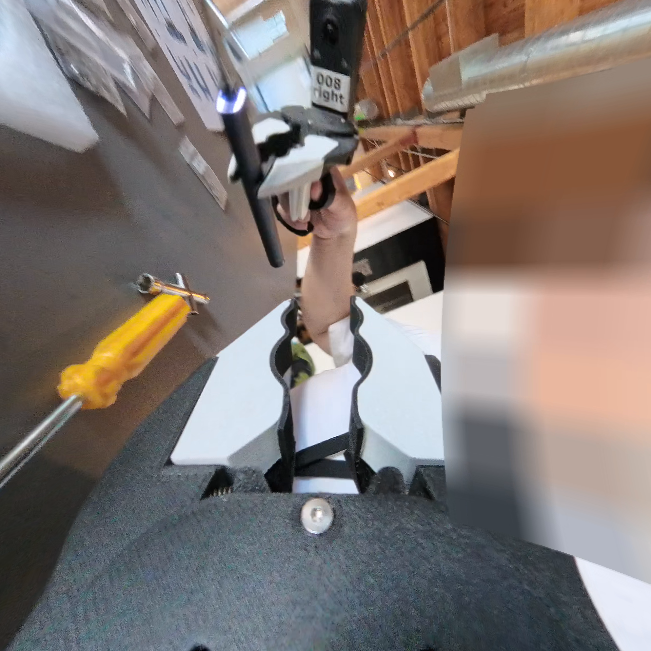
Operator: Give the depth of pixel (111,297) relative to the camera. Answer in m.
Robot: 0.12 m
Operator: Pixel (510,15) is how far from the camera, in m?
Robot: 2.52 m
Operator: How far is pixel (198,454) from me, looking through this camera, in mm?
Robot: 64 mm
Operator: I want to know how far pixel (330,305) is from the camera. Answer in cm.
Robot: 45 cm
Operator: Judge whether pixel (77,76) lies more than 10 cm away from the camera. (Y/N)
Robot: Y
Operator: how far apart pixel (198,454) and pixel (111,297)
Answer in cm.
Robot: 10 cm
